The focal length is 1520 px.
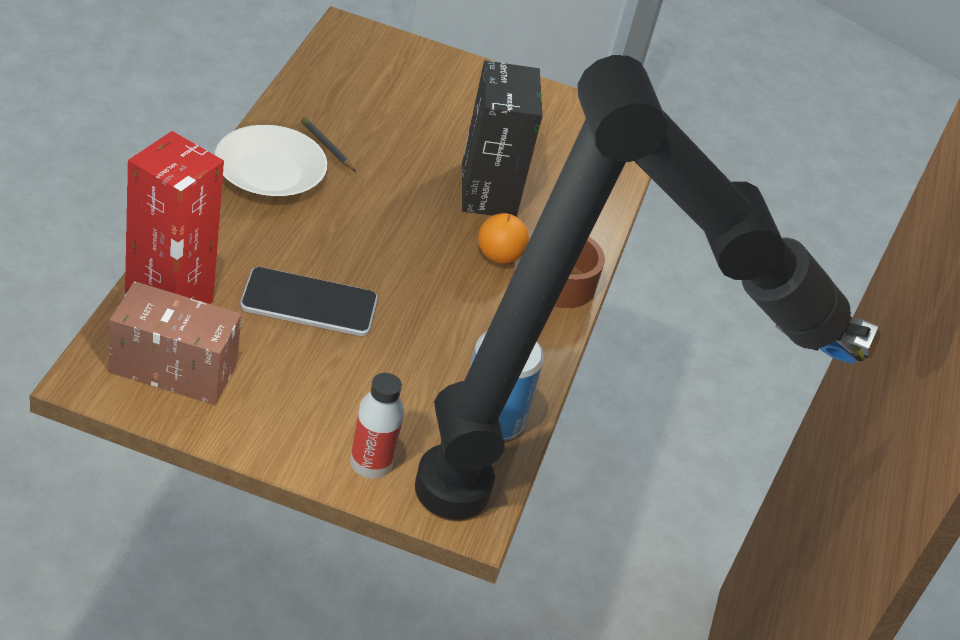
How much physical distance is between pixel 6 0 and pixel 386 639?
1.976m

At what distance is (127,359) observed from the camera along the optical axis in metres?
1.606

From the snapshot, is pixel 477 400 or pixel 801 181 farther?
pixel 801 181

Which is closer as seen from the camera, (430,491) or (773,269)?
(773,269)

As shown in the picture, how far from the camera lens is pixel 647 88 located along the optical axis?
1.243 metres

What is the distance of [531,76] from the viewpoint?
1873 mm

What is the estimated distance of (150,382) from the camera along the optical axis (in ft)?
5.320

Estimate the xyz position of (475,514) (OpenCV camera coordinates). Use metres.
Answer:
(-0.005, 0.201, 1.571)

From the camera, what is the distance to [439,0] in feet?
11.976

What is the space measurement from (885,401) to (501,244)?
48.7cm

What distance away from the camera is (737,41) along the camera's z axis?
4125mm

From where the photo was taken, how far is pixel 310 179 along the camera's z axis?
1895 millimetres

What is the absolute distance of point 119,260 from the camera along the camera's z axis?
10.176 feet

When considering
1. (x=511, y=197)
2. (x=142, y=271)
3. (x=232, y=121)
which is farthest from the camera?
(x=232, y=121)

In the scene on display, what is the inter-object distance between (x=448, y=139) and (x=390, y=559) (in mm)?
946

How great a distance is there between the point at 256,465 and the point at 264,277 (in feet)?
0.906

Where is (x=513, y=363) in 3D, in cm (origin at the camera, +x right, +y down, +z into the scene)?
(3.2, 4.1, 143.3)
